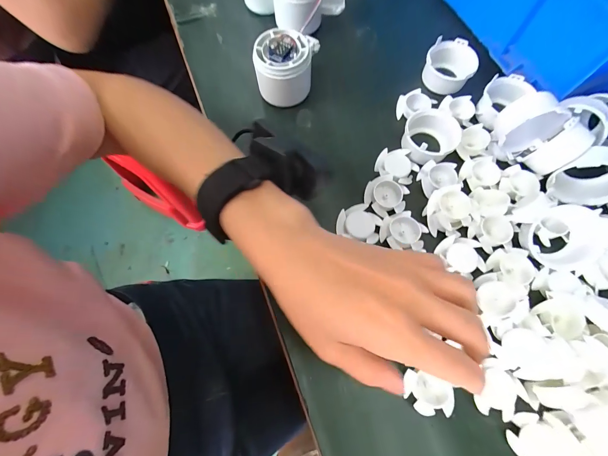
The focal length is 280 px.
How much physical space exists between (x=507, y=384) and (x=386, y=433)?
0.102 m

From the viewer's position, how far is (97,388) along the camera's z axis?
202 millimetres

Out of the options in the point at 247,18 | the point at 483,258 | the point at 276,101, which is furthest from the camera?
the point at 247,18

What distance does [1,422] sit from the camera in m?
0.149

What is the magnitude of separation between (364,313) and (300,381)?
0.392 feet

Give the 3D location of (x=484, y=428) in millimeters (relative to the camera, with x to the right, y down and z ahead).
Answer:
(138, 153, 213)

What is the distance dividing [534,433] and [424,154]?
242 mm

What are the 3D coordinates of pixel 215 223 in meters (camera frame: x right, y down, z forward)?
(-0.059, -0.003, 0.184)

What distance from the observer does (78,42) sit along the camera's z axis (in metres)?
0.421

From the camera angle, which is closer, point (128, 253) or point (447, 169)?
point (447, 169)

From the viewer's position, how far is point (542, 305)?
22.7 cm

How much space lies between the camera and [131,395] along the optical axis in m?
0.235

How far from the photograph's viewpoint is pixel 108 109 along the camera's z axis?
20.5 centimetres

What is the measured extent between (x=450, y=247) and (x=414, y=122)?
13.7cm

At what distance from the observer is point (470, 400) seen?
0.221 meters

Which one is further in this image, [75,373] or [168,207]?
[168,207]

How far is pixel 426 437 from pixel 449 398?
36mm

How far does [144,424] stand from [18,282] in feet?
0.513

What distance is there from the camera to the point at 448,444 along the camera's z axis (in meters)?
0.211

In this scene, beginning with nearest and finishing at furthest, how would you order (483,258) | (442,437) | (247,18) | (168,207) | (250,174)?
1. (250,174)
2. (442,437)
3. (483,258)
4. (247,18)
5. (168,207)

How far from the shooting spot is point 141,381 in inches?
10.11

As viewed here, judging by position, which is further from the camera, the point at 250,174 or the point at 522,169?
the point at 522,169

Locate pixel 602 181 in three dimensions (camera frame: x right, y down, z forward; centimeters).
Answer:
(28.3, -4.4, 26.3)
